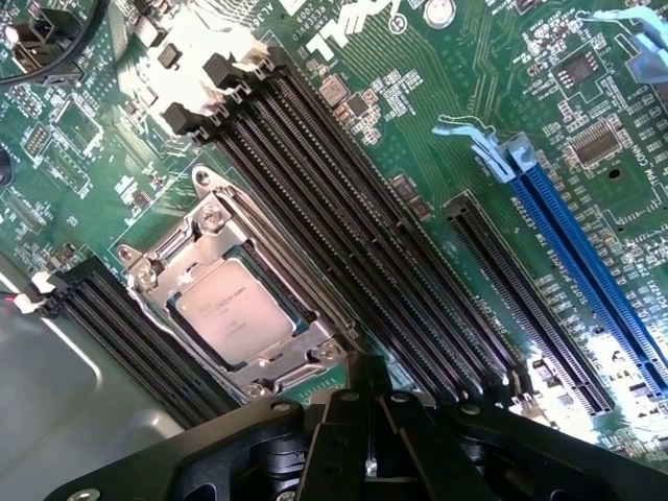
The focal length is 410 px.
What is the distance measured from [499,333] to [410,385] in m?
0.043

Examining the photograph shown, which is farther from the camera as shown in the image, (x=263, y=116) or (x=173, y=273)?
(x=173, y=273)

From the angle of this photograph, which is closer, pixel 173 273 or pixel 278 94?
pixel 278 94

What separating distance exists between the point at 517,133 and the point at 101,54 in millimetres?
141

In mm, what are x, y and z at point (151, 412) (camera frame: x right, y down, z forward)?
(-98, 85, 221)

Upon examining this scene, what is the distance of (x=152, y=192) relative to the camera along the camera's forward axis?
0.531 feet

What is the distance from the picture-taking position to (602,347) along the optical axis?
0.142 metres

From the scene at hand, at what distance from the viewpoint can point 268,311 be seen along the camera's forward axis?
16.3 cm

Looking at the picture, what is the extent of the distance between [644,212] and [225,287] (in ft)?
0.469

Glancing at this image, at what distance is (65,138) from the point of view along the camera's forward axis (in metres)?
0.162

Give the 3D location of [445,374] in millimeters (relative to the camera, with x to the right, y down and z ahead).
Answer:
(43, 46, 158)

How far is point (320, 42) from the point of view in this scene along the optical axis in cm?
12.2

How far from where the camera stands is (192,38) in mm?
132

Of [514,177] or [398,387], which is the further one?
[398,387]

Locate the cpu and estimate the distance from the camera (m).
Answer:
(232, 309), 0.166 m

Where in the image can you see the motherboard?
(438, 137)

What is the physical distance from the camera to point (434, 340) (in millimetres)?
155

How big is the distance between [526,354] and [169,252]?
0.143m

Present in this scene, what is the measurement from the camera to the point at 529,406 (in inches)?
5.61
